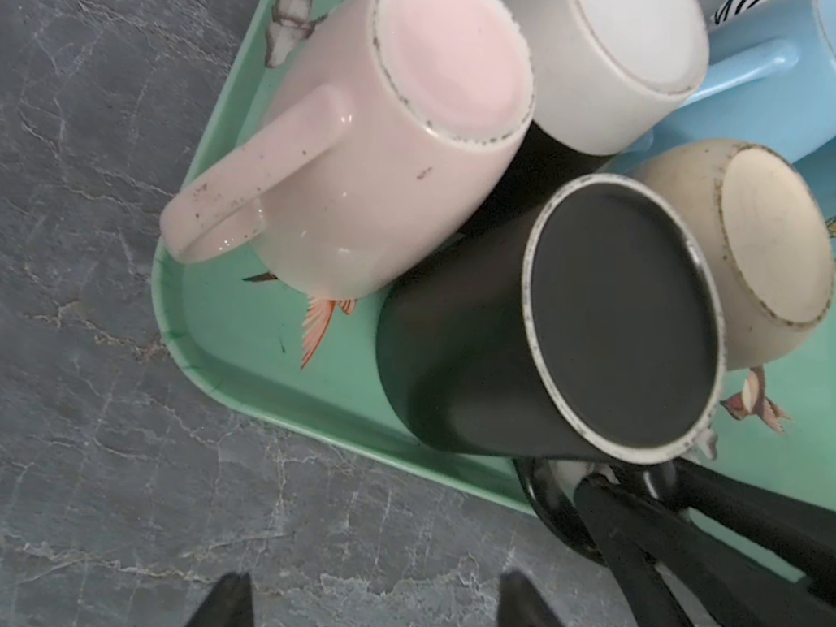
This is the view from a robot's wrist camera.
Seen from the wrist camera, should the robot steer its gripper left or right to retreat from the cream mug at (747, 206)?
Left
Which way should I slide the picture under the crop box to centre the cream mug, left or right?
Left
